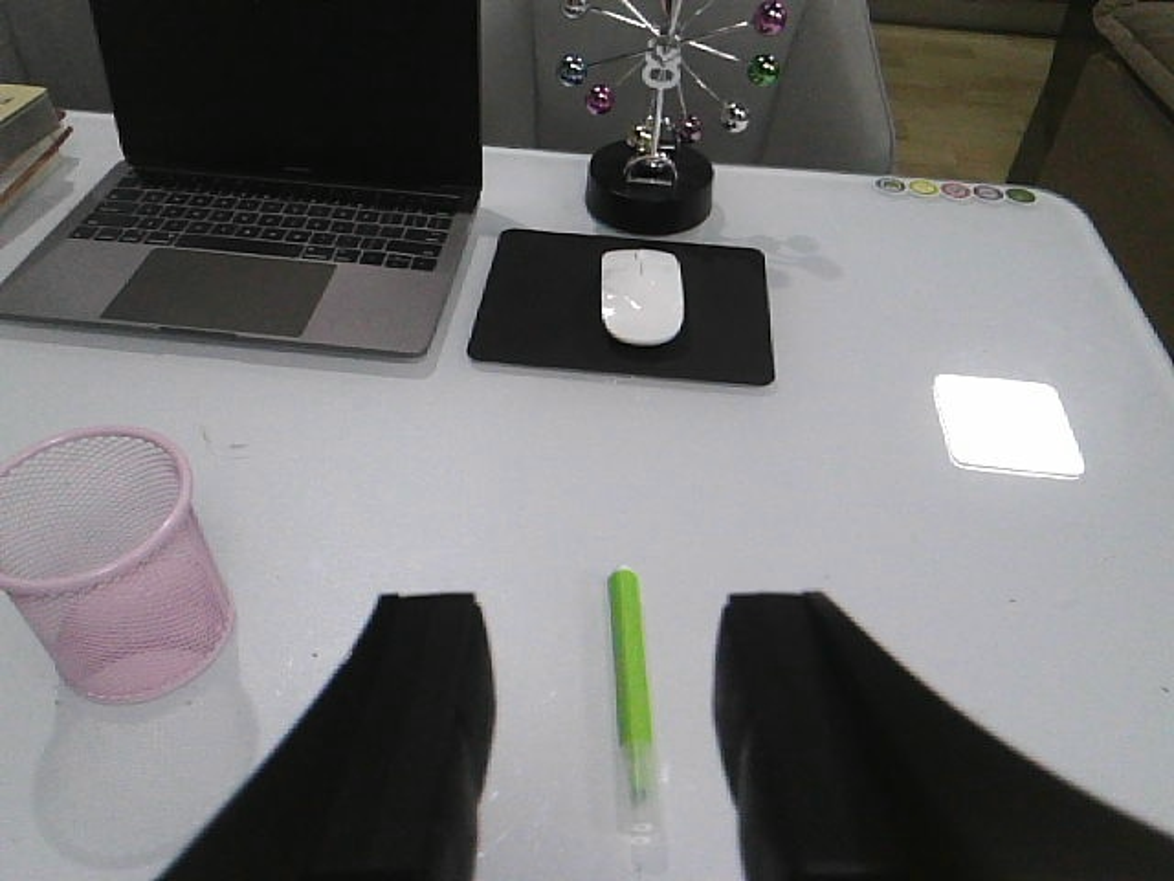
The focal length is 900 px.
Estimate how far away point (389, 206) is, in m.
0.724
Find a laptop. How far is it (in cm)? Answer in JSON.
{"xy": [290, 197], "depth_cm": 72.7}
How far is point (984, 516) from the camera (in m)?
0.524
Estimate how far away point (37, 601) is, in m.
0.356
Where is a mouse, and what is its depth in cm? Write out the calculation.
Position in the image: (642, 292)
Opposite edges: (602, 297), (683, 297)
Span in the image = 683 - 602 = 81 px
Real span ≈ 5.6 cm
Distance = focal length * real span / span in the image = 900 * 5.6 / 81 = 62.2 cm
